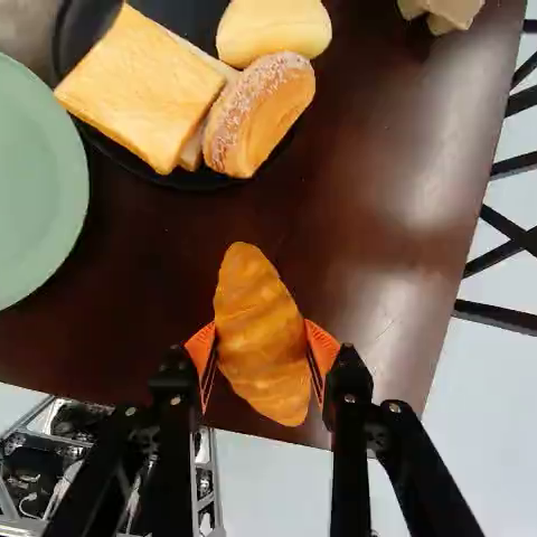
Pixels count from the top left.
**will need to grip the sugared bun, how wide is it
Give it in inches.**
approx. 2.6 inches

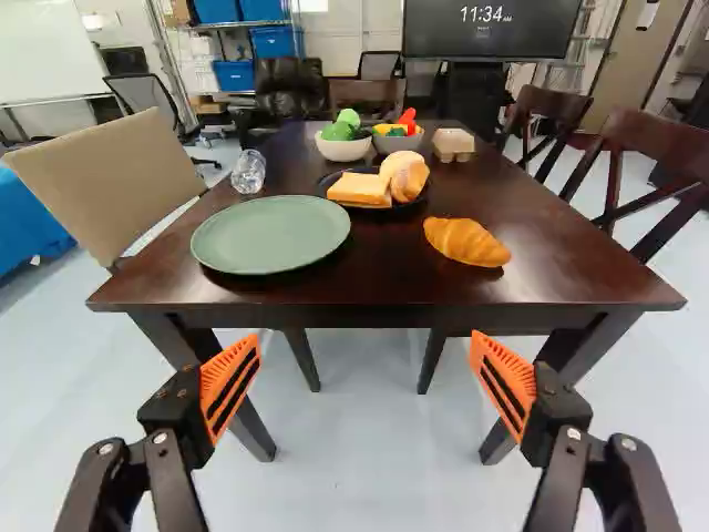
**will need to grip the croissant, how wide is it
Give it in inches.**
approx. 2.6 inches

